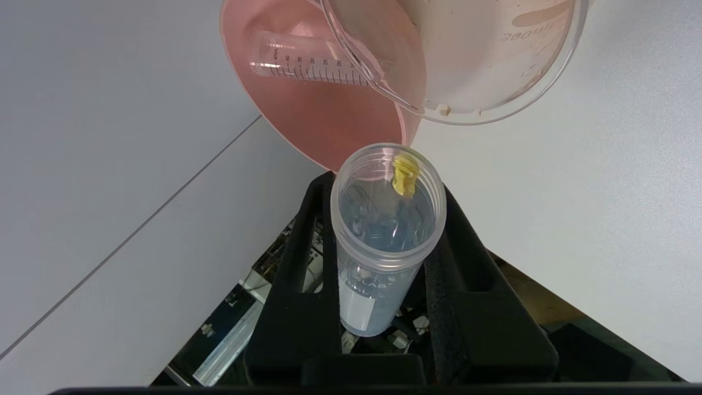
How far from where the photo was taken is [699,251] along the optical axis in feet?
0.746

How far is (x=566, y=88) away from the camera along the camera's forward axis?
20.1cm

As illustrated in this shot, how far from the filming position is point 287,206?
717 mm

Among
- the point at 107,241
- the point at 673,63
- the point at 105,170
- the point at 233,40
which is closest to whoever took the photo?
the point at 673,63

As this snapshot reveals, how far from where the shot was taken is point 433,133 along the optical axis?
11.94 inches

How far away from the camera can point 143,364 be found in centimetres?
56.3

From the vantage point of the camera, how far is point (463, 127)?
0.277 metres

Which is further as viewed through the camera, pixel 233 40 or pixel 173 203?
pixel 173 203

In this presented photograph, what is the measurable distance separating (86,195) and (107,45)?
0.426 ft

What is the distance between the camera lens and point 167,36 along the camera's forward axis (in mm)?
276

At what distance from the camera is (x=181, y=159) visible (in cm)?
37.3

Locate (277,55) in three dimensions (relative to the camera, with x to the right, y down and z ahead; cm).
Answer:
(-4.9, -9.7, 24.5)

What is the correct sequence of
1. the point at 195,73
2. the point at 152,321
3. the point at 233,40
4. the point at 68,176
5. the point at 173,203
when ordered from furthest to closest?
the point at 152,321, the point at 173,203, the point at 195,73, the point at 68,176, the point at 233,40

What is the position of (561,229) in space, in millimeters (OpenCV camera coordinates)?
(177, 28, 291)

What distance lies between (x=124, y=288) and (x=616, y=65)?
1.622ft

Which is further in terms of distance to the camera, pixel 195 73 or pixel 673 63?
pixel 195 73

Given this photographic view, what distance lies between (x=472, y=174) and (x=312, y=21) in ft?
0.595

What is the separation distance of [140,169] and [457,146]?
0.289 m

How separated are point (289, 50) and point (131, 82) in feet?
0.440

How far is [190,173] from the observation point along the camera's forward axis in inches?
15.63

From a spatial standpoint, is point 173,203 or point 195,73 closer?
point 195,73

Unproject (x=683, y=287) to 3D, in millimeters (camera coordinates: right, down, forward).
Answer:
(247, 68, 258)

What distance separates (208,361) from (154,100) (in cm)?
281.2
